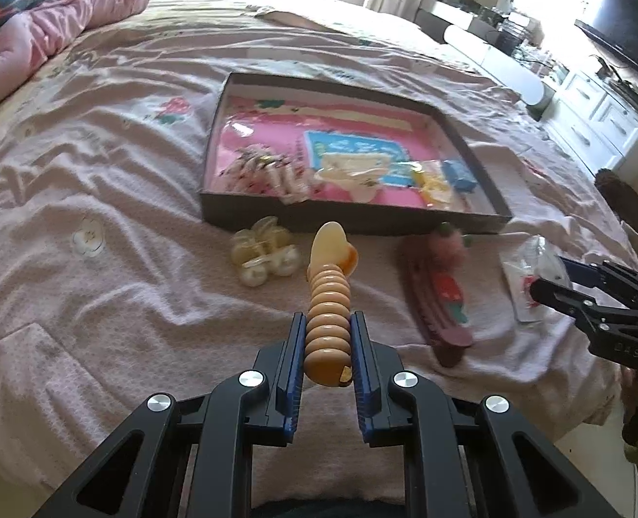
<question>quick q: the spot at (444, 181) under 50 cm from the cam?</question>
<answer>Yes</answer>
<question>Give the pixel coordinates of the orange ribbed hair clip.</question>
<answer>(328, 310)</answer>
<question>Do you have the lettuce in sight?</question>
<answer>No</answer>
<question>How far does the maroon hair clip lie from the point of view of this shot?</question>
<answer>20.4 cm</answer>
<question>How far is it from the spot at (350, 396) over to the spot at (470, 13)?</question>
<answer>298.8 cm</answer>
<question>Given 56 cm, is the dark tray at (351, 222) nearer the camera than that?</question>
<answer>Yes</answer>
